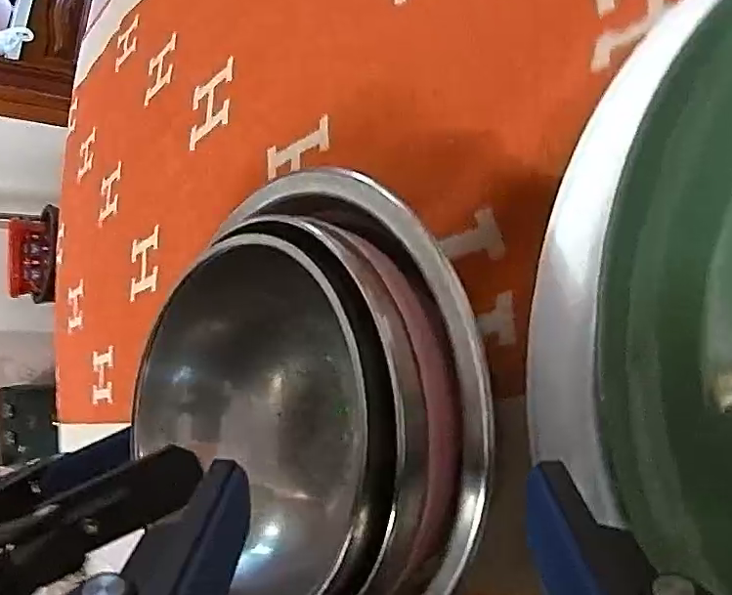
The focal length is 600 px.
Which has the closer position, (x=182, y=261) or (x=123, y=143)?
(x=182, y=261)

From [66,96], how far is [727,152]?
1.483 m

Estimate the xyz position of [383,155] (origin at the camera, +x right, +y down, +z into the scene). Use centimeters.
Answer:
(0.7, -5.5, 22.7)

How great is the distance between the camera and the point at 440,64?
8.22 inches

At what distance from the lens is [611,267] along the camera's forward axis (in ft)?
0.395

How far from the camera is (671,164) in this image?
0.110 m

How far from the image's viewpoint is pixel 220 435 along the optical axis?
194mm

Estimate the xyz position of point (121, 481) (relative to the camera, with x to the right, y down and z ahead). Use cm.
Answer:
(-7.1, 5.3, 15.7)

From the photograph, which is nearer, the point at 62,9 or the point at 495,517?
the point at 495,517

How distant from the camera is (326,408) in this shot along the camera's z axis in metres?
0.174

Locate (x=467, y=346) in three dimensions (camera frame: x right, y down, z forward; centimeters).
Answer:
(2.2, 1.1, 13.0)

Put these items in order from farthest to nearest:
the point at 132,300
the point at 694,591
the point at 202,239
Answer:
the point at 132,300
the point at 202,239
the point at 694,591

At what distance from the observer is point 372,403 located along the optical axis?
0.417 feet

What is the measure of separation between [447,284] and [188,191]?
256mm

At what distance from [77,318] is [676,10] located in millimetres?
517

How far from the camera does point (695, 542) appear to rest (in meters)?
0.109

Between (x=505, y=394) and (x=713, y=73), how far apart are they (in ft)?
0.367

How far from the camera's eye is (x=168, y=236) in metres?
0.363

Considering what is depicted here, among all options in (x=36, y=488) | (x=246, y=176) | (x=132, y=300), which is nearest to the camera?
(x=36, y=488)

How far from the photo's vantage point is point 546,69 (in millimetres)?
175

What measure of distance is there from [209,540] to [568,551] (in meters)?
0.058

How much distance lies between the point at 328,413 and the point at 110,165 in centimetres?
39.0

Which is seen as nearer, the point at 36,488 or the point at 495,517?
the point at 495,517
